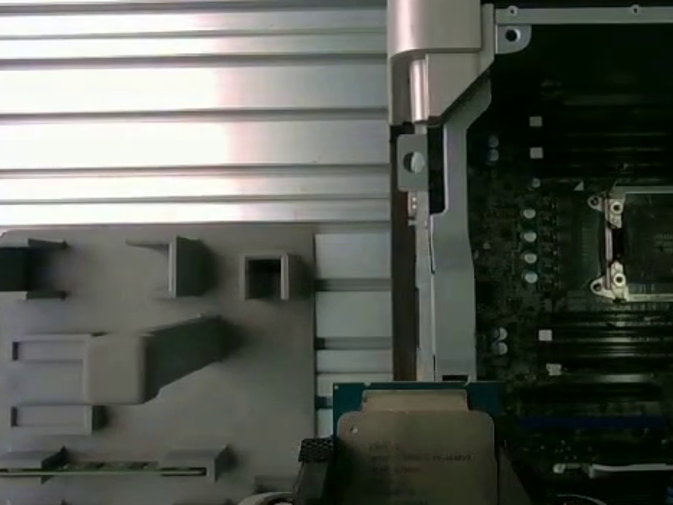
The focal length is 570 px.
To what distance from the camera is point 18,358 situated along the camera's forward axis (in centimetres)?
39.9

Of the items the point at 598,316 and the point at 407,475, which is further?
the point at 598,316

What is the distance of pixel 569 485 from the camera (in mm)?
302

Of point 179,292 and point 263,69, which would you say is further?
point 263,69

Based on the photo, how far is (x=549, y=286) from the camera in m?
0.36

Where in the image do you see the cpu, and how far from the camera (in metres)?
(414, 484), 0.151 metres

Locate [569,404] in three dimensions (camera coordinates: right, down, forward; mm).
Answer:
(149, 97, 356)

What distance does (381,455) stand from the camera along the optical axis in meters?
0.15

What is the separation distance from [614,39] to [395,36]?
0.10 m

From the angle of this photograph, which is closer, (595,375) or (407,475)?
(407,475)

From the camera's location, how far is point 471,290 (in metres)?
0.22

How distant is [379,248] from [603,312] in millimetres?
152

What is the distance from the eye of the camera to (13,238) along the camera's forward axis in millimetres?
378

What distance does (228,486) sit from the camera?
389mm

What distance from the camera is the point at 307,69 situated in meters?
0.40

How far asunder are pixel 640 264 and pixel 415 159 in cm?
20.5

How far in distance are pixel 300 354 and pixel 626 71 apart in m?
0.26

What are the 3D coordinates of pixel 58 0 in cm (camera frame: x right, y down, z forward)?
(-20.1, -18.2, 42.3)
